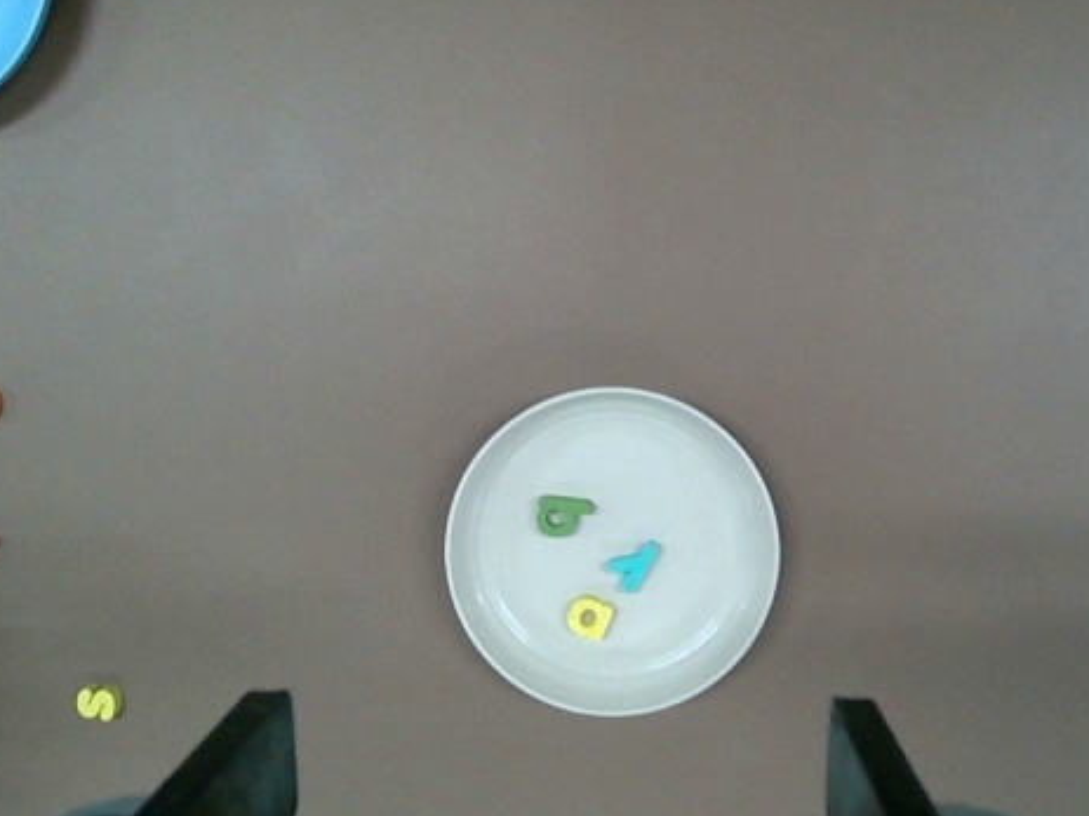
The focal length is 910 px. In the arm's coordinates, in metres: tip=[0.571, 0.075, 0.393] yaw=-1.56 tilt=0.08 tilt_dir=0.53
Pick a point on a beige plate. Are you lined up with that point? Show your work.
Beige plate: pixel (695, 504)
Where the gripper would land: (632, 457)
Gap right in the picture ~ 0.037 m
Gap up in the picture ~ -0.029 m
Picture right, in the arm's axes = (cos(yaw), sin(yaw)) = (cos(-1.56), sin(-1.56)) = (0.011, -1.000)
Picture up, in the arm's axes = (-sin(yaw), cos(yaw)) = (1.000, 0.011)
Move = gap right * picture right + gap up * picture up = 0.037 * (0.011, -1.000) + (-0.029) * (1.000, 0.011) = (-0.029, -0.037) m
Target = tip + move = (0.571, 0.075) + (-0.029, -0.037) = (0.542, 0.038) m
Length of the move = sqrt((-0.029)**2 + (-0.037)**2) = 0.047 m
Lined up (within 0.02 m)? 0.047 >= 0.02, so no
